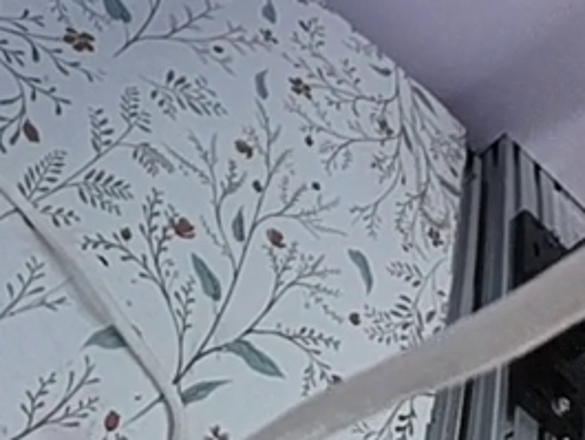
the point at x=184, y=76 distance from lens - 0.407 meters.
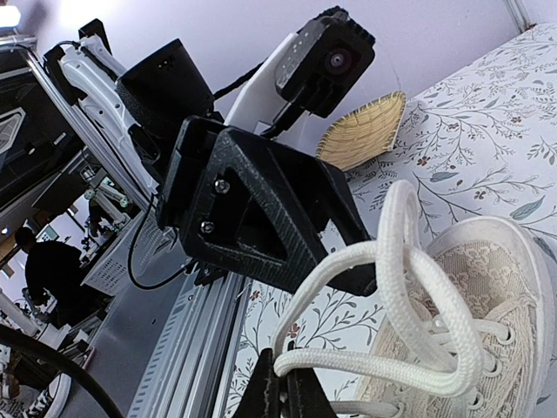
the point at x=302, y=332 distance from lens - 0.241 meters.
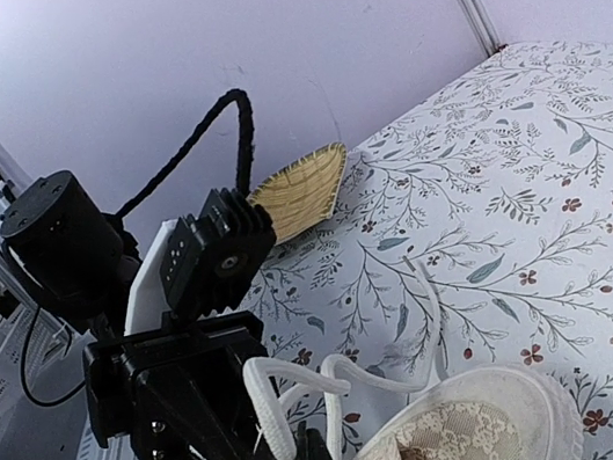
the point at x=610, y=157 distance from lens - 0.269 meters.
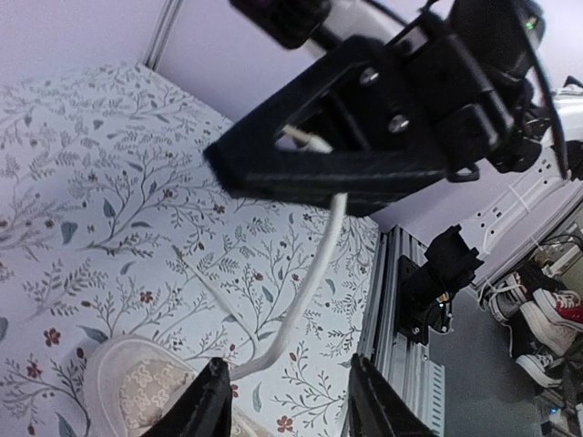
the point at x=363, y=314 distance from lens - 0.422 meters.
